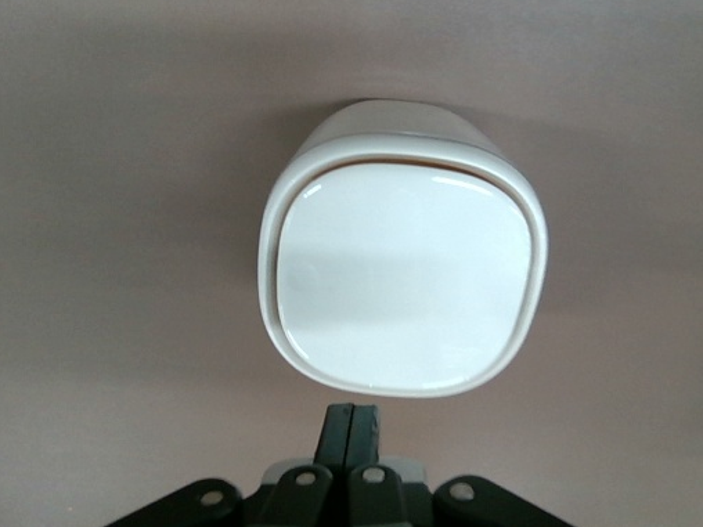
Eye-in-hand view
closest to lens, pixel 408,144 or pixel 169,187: pixel 408,144
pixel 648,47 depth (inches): 12.3
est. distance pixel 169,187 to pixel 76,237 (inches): 3.3
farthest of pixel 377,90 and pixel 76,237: pixel 76,237
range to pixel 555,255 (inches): 15.0
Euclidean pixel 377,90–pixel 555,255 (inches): 6.9
